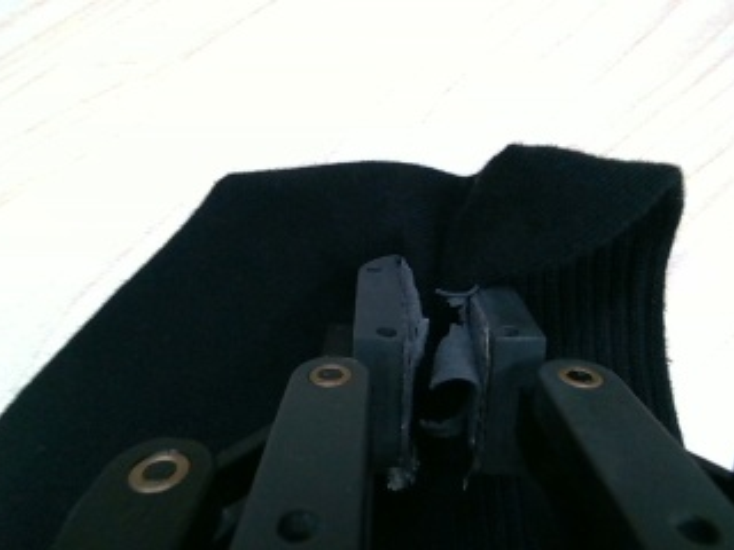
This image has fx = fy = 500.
How far is the spot at [42, 140] from the spot at [677, 347]? In centimeters, please. Tell me briefly.
Answer: Somewhere around 16.4 cm.
Depth to the spot at [618, 335], please. In centimeters, please. Tell me briefly.
Answer: Estimated at 9.2 cm.
Please give distance of the spot at [113, 113] from the spot at [120, 308]. In centimeters, please. Tell me briefly.
Answer: Estimated: 6.5 cm.
